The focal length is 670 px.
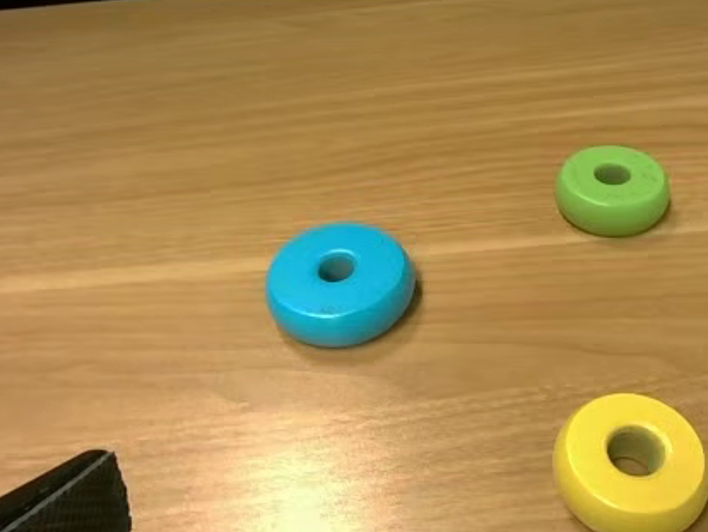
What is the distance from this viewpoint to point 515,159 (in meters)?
0.352

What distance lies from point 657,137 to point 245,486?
273 millimetres

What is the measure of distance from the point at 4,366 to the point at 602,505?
0.809 feet

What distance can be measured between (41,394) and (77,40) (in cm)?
35.9

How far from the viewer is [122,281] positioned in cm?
32.8

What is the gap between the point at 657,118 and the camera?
36.1 centimetres

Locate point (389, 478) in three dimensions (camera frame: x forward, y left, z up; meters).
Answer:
(0.231, -0.012, -0.073)

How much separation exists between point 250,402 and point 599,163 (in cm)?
19.2

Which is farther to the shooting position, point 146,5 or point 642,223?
point 146,5

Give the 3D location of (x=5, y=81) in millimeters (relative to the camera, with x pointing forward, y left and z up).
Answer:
(508, 248, 133)

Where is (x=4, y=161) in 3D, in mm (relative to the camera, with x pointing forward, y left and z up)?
(426, 208, 63)

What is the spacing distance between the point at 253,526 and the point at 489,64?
1.062ft

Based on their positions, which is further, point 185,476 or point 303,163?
point 303,163

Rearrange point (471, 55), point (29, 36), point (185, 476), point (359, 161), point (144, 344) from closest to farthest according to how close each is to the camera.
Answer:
1. point (185, 476)
2. point (144, 344)
3. point (359, 161)
4. point (471, 55)
5. point (29, 36)

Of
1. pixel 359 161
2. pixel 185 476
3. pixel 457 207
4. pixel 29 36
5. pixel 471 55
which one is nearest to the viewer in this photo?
pixel 185 476

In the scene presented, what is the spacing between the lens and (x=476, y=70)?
428mm

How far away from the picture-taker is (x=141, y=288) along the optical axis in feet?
1.060

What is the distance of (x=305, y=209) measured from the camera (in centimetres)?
34.7

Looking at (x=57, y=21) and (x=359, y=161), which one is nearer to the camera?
(x=359, y=161)

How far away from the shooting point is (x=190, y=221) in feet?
1.162

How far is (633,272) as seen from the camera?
280 mm

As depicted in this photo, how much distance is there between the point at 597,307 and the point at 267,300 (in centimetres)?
13.7

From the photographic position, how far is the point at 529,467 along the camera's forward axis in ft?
0.734
